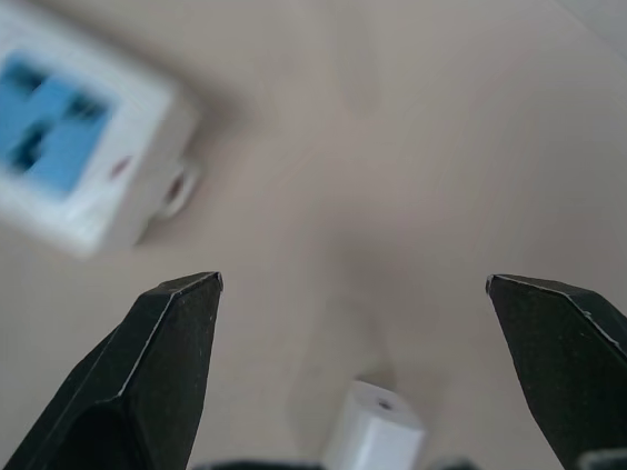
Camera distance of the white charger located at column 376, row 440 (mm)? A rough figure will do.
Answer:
approximately 156 millimeters
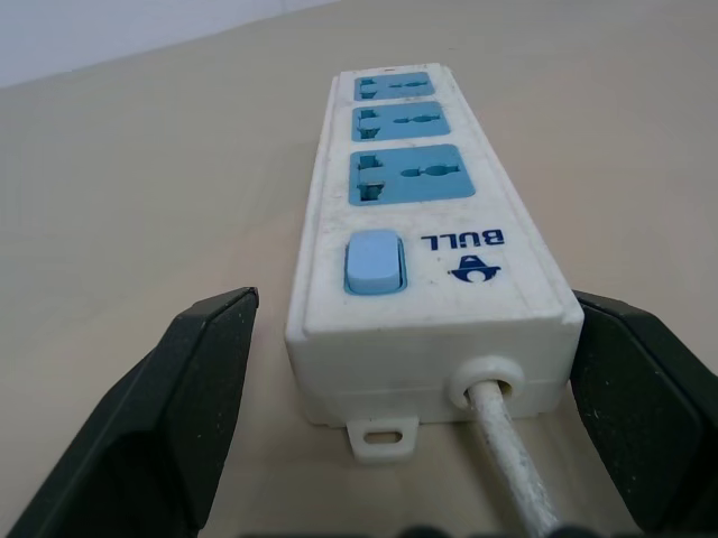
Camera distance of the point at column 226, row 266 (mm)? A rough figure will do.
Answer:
approximately 157 millimeters
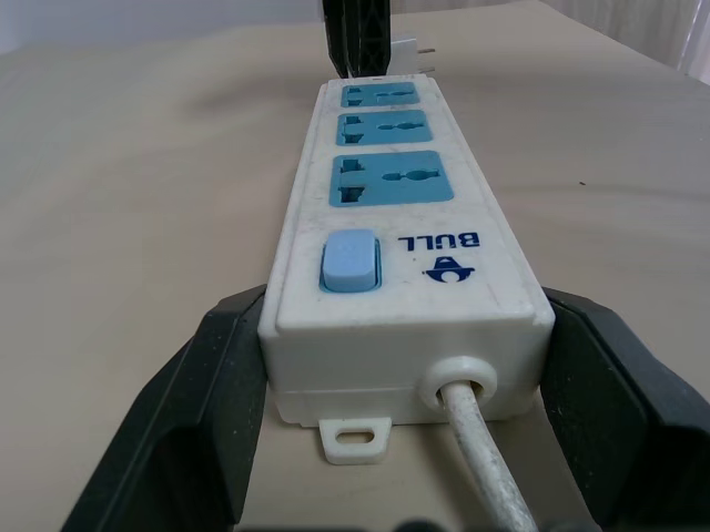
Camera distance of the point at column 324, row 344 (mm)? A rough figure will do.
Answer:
approximately 82 millimeters
